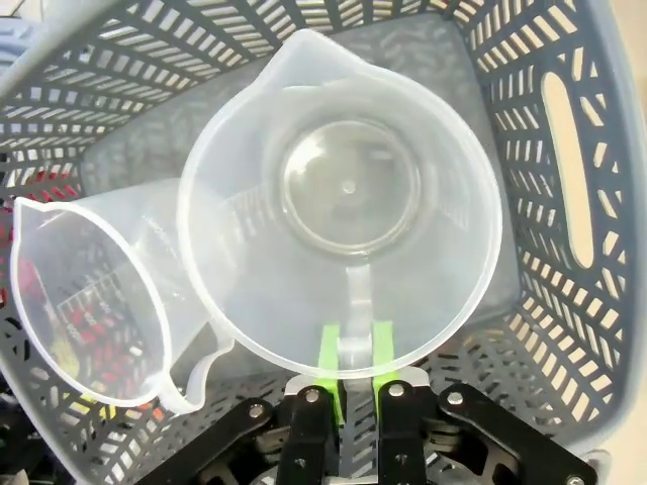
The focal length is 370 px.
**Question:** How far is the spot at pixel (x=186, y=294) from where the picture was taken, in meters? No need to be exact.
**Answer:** I'd say 0.14 meters.

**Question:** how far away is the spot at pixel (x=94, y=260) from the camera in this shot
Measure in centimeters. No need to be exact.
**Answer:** 17 centimeters or so.

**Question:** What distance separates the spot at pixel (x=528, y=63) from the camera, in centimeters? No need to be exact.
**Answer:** Roughly 13 centimeters from the viewpoint.

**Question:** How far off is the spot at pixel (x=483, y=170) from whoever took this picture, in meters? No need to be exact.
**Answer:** 0.10 meters or so.

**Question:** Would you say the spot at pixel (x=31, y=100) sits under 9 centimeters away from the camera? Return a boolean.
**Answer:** false

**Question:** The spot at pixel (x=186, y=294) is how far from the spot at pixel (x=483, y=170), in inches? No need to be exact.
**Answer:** 5 inches

